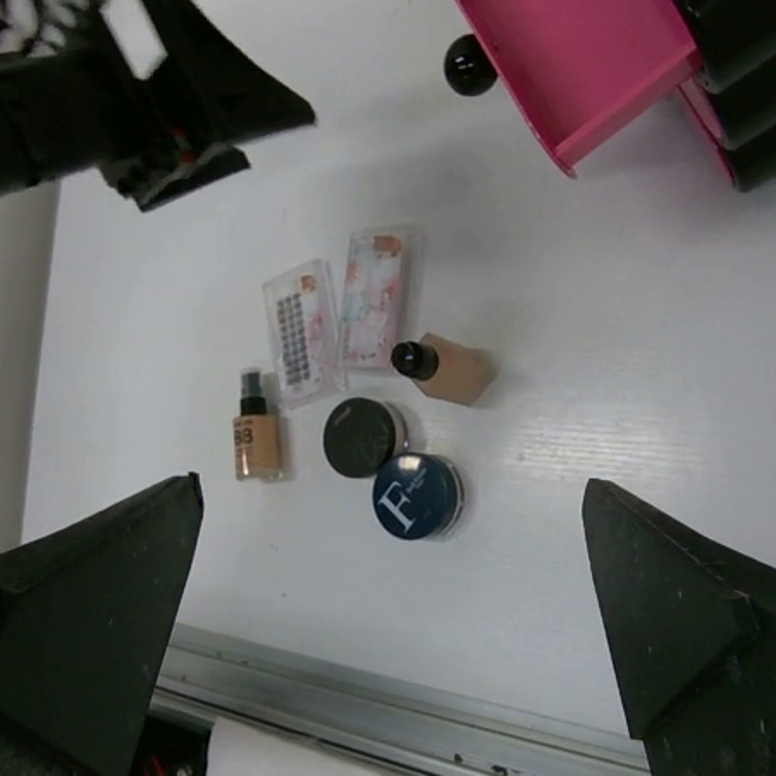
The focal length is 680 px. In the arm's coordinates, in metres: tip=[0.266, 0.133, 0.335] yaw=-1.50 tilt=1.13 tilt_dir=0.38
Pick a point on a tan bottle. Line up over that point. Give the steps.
Tan bottle: pixel (455, 374)
Where the gripper would land: (684, 512)
Offset right in the picture ≈ -0.129 m
Offset up in the picture ≈ 0.089 m
Picture right, in the arm's axes = (cos(yaw), sin(yaw)) = (cos(-1.50), sin(-1.50)) = (0.071, -0.997)
Picture up, in the arm's axes = (-sin(yaw), cos(yaw)) = (0.997, 0.071)
Move = offset right × picture right + offset up × picture up = -0.129 × (0.071, -0.997) + 0.089 × (0.997, 0.071) = (0.080, 0.135) m
Target = tip + move = (0.266, 0.133) + (0.080, 0.135) = (0.346, 0.268) m
Distance to move = √(0.080² + 0.135²) = 0.157 m
Lined up already (within 0.02 m)? 0.157 ≥ 0.02, so no
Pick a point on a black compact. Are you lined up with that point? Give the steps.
Black compact: pixel (367, 431)
Where the gripper would land: (684, 512)
Offset right in the picture ≈ -0.217 m
Offset up in the picture ≈ 0.061 m
Picture right, in the arm's axes = (cos(yaw), sin(yaw)) = (cos(-1.50), sin(-1.50)) = (0.071, -0.997)
Picture up, in the arm's axes = (-sin(yaw), cos(yaw)) = (0.997, 0.071)
Move = offset right × picture right + offset up × picture up = -0.217 × (0.071, -0.997) + 0.061 × (0.997, 0.071) = (0.045, 0.221) m
Target = tip + move = (0.266, 0.133) + (0.045, 0.221) = (0.311, 0.354) m
Distance to move = √(0.045² + 0.221²) = 0.226 m
Lined up (within 0.02 m)? 0.226 ≥ 0.02, so no
